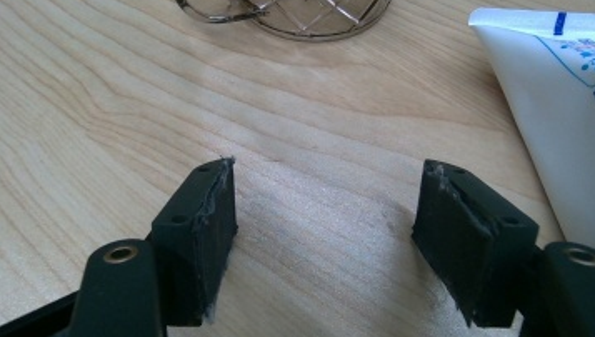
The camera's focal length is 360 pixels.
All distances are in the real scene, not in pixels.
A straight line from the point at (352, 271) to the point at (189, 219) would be 54 mm long.
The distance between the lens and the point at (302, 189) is 114 mm.
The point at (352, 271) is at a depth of 101 mm.
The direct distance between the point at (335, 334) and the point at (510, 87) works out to 94 mm.
